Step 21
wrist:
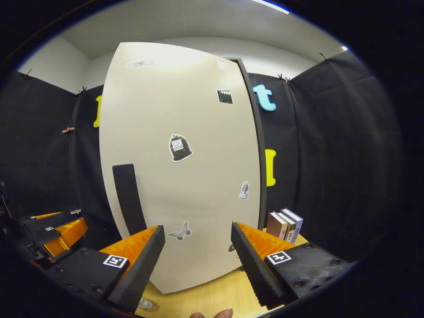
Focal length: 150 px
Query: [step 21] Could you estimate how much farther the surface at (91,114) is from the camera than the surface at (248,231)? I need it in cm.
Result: 54.7cm
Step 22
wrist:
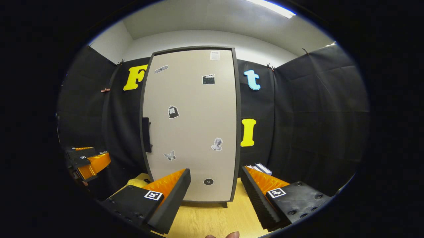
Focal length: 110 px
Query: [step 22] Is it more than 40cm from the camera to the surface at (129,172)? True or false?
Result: true
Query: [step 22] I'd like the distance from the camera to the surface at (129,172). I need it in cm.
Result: 72.2cm
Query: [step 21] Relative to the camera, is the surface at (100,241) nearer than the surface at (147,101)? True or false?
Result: false
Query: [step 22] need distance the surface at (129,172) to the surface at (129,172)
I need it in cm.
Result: 1.1cm
